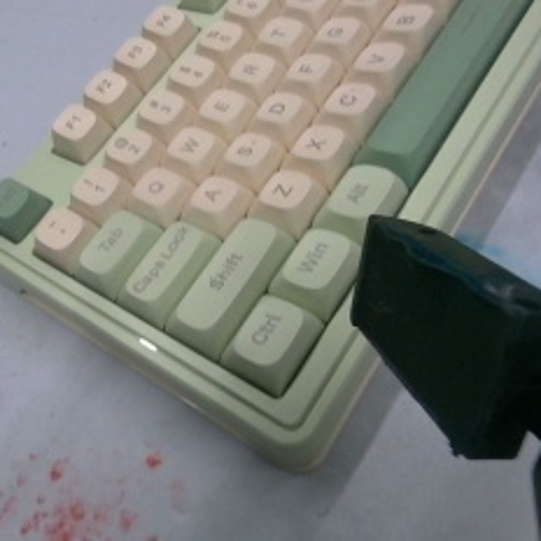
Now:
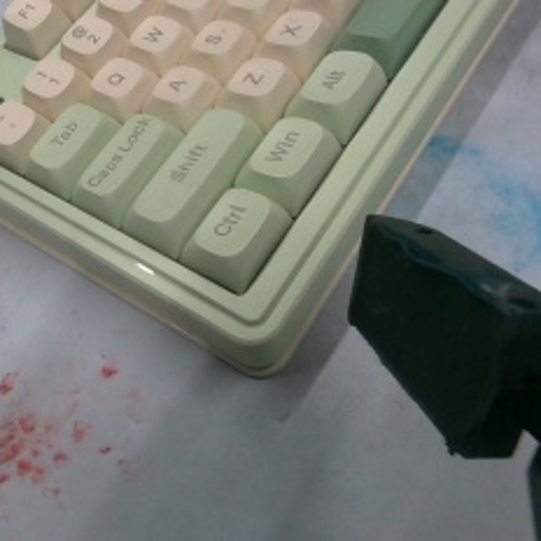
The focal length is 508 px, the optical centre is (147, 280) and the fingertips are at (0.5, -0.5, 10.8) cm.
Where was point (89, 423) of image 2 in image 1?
[136, 512]
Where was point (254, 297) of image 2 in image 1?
[290, 401]
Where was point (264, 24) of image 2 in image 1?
[291, 138]
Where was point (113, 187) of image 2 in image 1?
[156, 294]
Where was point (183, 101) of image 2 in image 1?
[218, 210]
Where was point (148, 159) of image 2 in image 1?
[188, 266]
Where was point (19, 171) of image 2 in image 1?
[68, 271]
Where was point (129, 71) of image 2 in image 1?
[167, 180]
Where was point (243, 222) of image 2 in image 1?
[279, 331]
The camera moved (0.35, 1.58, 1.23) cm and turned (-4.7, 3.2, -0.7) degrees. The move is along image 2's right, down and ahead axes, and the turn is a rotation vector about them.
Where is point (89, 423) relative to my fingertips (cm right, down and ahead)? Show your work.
In image 1: (136, 512)
Lens distortion: small
With the camera's turn undone = (136, 512) rotated by (4.7, -3.2, 0.7) degrees = (106, 464)
Shift in y = 464 - 423 = 41 px
Pixels from centre = 464 - 280 = 184 px
Depth = (focal length * move down - pixels from centre * move ahead) / shift = (508 * 1.58 - 184 * 1.23) / 41 = (802.64 - 226.32) / 41 = 576.32 / 41 = 14.1 cm
Right of the camera = (x - centre x) * depth / focal length = (89 - 147) * 14.1 / 508 = -1.6 cm
Down from the camera = (y - centre y) * depth / focal length = (423 - 280) * 14.1 / 508 = 4.0 cm
Offset = (right, down, depth) - fingertips = (-1.6, 4.0, 14.1) - (0.5, -0.5, 10.8) = (-2.1, 4.5, 3.3) cm
Would the fingertips close on that exact spot? no
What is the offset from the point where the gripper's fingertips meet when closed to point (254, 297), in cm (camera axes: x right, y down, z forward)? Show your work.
In image 1: (290, 401)
Lens distortion: small
With the camera's turn undone = (290, 401) rotated by (4.7, -3.2, 0.7) degrees = (257, 358)
Shift in y = 358 - 297 = 61 px
Pixels from centre = 358 - 280 = 78 px
Depth = (focal length * move down - pixels from centre * move ahead) / shift = (508 * 1.58 - 78 * 1.23) / 61 = (802.64 - 95.94) / 61 = 706.7 / 61 = 11.6 cm
Right of the camera = (x - centre x) * depth / focal length = (254 - 147) * 11.6 / 508 = 2.4 cm
Down from the camera = (y - centre y) * depth / focal length = (297 - 280) * 11.6 / 508 = 0.4 cm
Offset = (right, down, depth) - fingertips = (2.4, 0.4, 11.6) - (0.5, -0.5, 10.8) = (1.9, 0.9, 0.8) cm
Would the fingertips close on that exact spot? maybe
